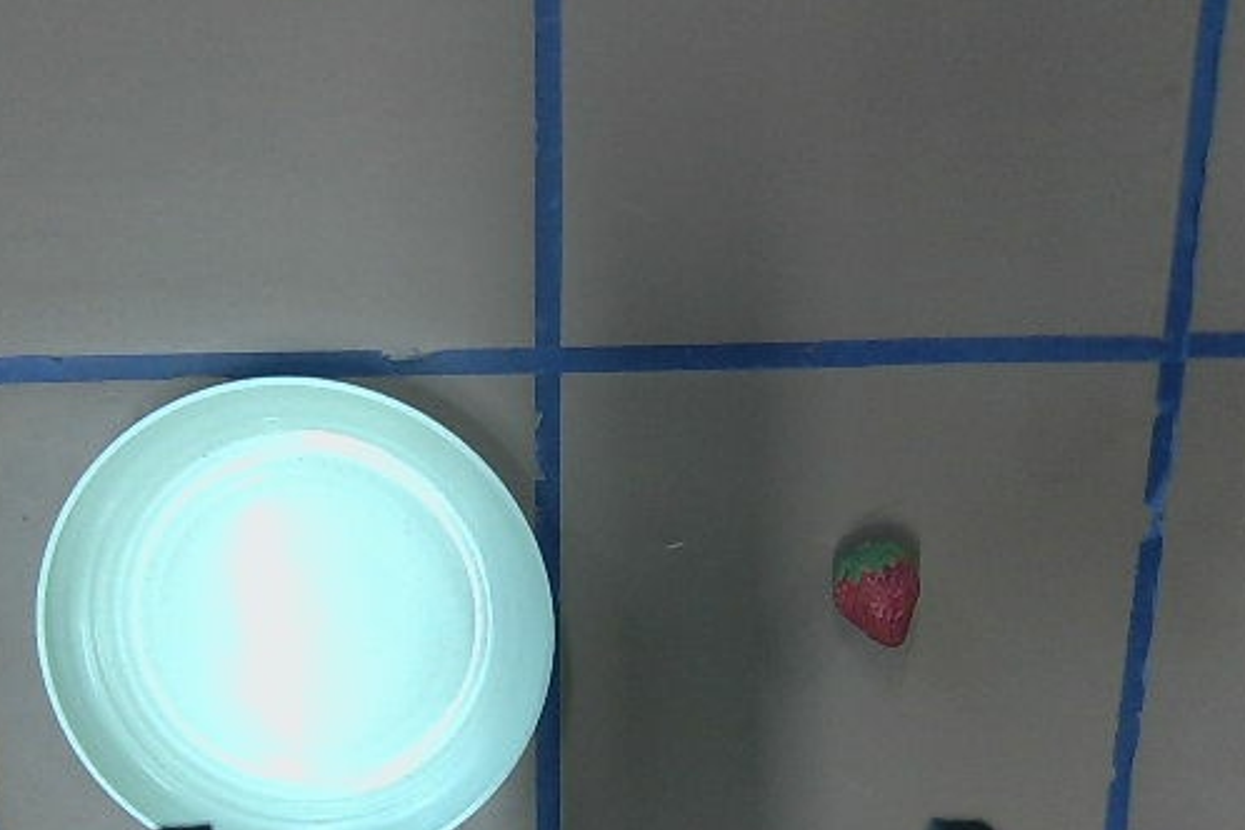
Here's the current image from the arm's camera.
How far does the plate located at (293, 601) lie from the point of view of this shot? 46.4 centimeters.
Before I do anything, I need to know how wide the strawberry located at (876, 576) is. 3.1 centimeters.
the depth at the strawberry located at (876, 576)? 43.9 centimeters.
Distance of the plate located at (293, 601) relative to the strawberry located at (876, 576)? 22.4 centimeters.
